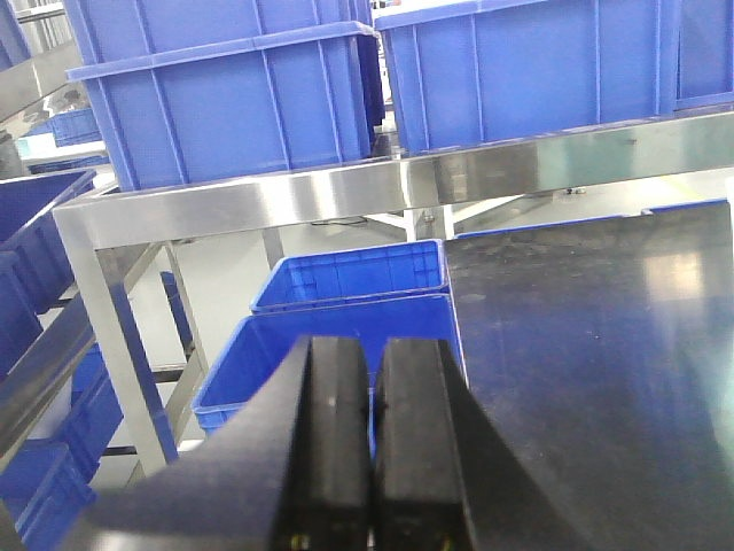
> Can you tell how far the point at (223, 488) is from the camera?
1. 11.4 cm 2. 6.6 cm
2. 6.6 cm
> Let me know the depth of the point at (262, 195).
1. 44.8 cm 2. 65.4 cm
2. 65.4 cm
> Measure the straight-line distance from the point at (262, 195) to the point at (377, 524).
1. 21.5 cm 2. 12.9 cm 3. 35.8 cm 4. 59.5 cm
4. 59.5 cm
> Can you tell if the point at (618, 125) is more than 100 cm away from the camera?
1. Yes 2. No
2. No
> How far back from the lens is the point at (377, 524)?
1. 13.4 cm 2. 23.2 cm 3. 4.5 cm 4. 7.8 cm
4. 7.8 cm
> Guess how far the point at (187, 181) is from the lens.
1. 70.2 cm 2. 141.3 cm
1. 70.2 cm
